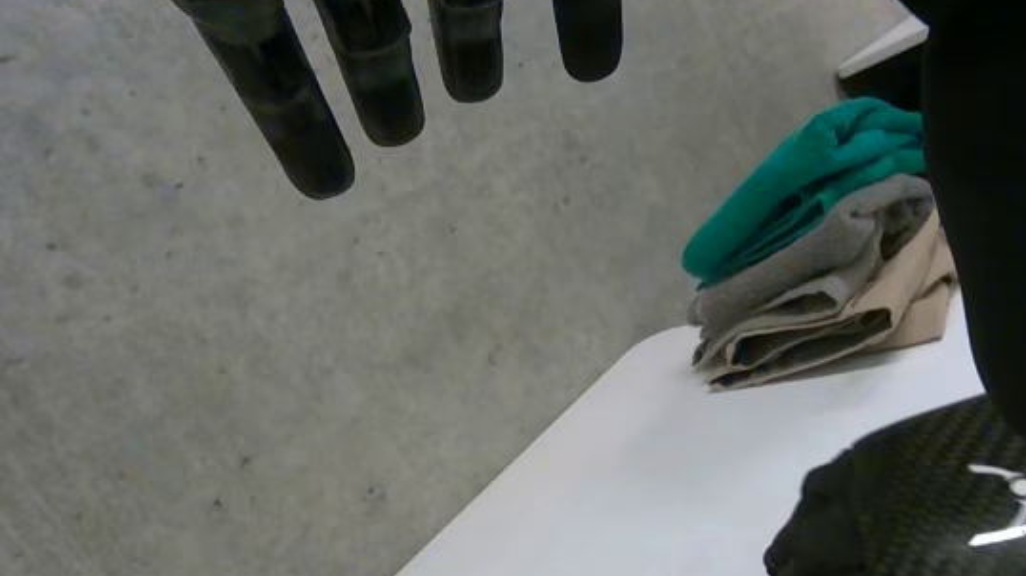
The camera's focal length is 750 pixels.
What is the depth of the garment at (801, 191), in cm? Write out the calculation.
Real size ≈ 7.0 cm
Endpoints: (777, 148), (817, 221)
Size in pixels = √((817 - 777)² + (221 - 148)²) = 83 px
Depth = focal length × real size / size in pixels = 750 × 7.0 / 83 = 63.3 cm
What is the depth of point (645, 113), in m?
1.12
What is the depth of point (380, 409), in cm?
72.3
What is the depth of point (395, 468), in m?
0.72
